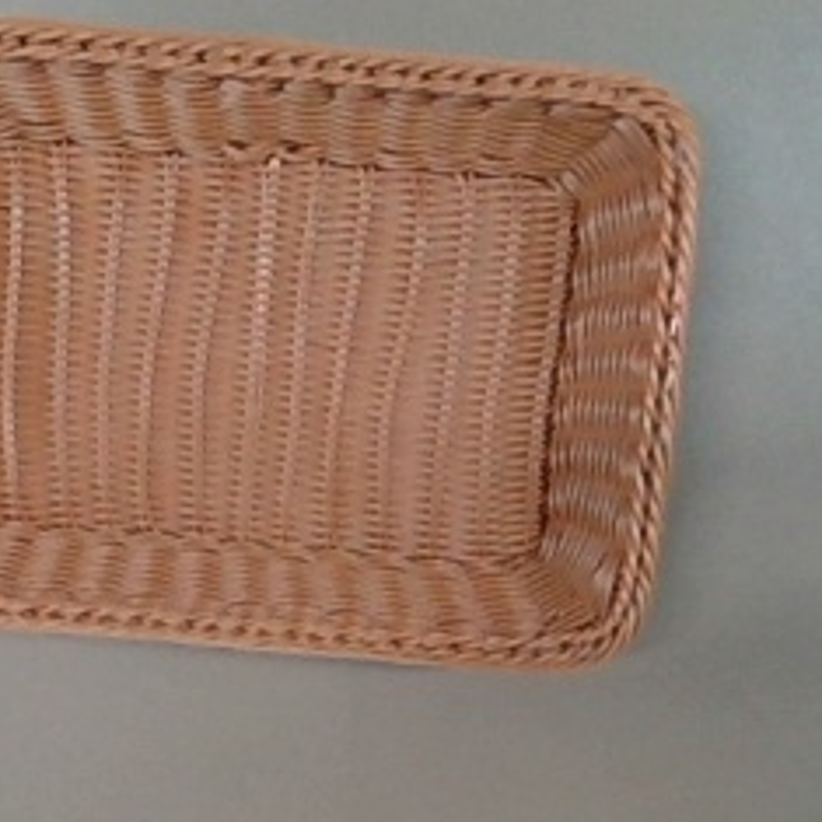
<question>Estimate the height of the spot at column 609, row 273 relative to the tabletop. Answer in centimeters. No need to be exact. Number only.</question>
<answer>3</answer>
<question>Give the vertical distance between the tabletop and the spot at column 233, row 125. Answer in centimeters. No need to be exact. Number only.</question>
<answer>2</answer>
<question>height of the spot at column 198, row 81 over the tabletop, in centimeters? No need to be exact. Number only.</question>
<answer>5</answer>
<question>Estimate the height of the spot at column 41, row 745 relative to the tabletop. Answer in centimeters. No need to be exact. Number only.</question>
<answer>0</answer>
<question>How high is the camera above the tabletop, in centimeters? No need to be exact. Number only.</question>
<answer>63</answer>
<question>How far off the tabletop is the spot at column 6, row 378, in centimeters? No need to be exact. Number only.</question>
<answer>0</answer>
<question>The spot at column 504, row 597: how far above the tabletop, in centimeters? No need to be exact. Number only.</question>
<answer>3</answer>
